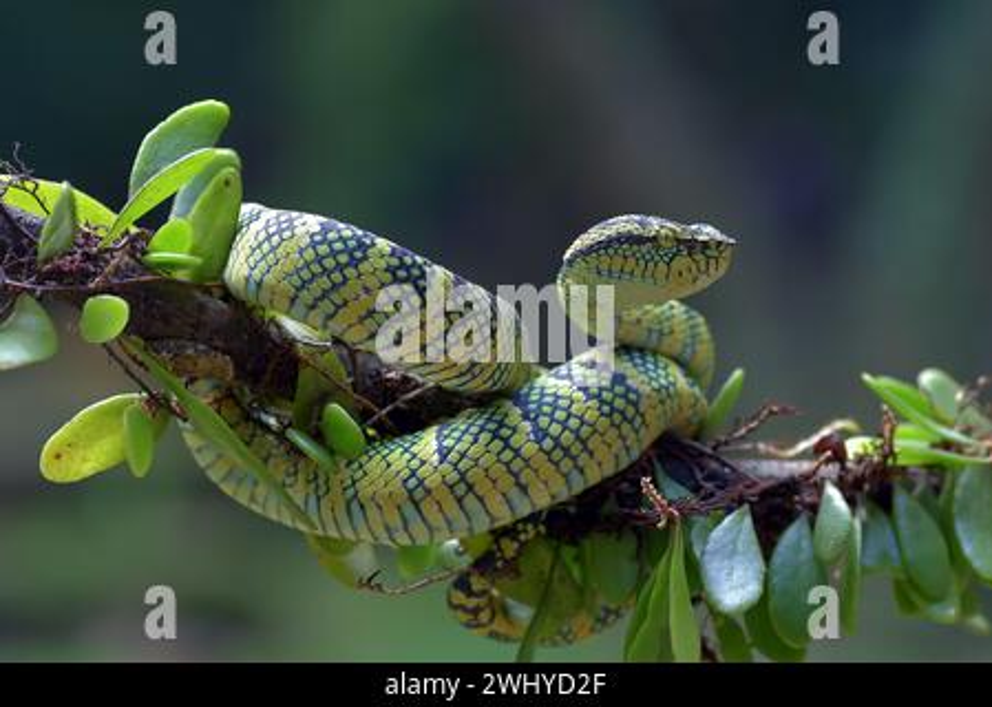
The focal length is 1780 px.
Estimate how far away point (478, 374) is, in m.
0.448
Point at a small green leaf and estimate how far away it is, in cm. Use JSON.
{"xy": [222, 436], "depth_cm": 41.2}
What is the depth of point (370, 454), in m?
0.453
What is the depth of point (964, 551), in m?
0.486
